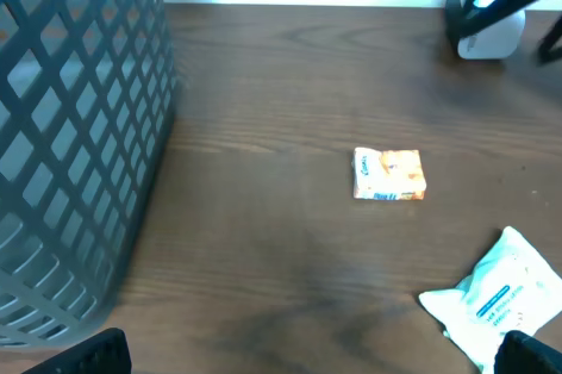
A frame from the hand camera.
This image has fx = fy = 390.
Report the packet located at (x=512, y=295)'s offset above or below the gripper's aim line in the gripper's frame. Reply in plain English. The up/down offset of the packet located at (x=512, y=295) from the tool axis, in gripper coordinates, is 13.4 cm down.
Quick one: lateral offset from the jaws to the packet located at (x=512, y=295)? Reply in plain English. 17.2 cm right to line up with the packet located at (x=512, y=295).
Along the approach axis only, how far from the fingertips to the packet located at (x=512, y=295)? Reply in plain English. Roughly 19.3 cm.
